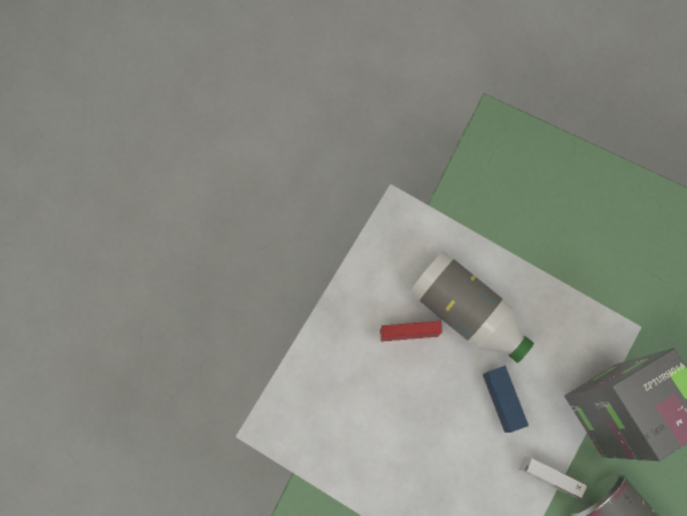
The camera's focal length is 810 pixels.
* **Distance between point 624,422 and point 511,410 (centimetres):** 14 centimeters
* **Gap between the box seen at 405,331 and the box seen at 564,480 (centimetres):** 17 centimeters
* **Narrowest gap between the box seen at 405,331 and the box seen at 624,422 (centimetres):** 16 centimeters
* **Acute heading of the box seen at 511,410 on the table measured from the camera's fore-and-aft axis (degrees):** 20°
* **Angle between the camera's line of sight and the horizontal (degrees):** 77°
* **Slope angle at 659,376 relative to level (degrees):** 0°
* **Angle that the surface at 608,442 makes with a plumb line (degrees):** 0°
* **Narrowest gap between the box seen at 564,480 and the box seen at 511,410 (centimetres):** 3 centimeters
